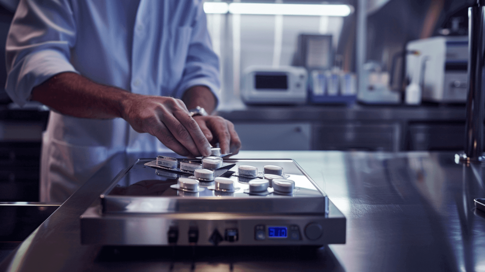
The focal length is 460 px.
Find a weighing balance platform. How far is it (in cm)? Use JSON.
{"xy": [210, 211], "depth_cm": 79.8}
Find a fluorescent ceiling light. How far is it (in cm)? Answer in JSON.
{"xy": [288, 8], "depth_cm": 284.1}
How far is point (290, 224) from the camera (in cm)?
79.2
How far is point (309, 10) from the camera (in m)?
2.847
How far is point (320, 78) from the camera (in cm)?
253.7
